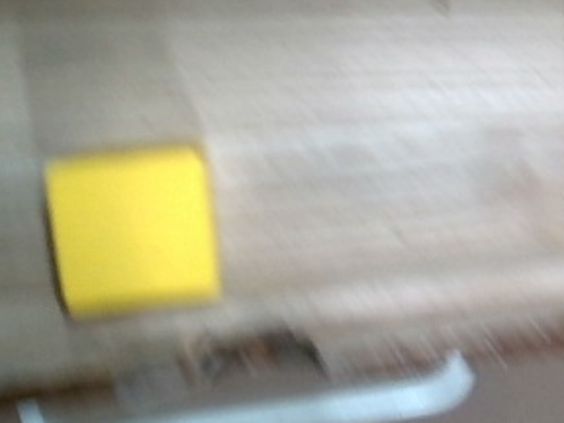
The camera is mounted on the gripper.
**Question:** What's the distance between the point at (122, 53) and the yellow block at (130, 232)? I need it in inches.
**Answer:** 2.7 inches.

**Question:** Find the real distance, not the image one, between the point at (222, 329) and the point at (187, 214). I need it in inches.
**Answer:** 1.7 inches.

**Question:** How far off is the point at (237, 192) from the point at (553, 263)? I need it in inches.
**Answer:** 5.1 inches.

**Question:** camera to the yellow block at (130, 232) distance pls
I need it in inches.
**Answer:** 11.0 inches.

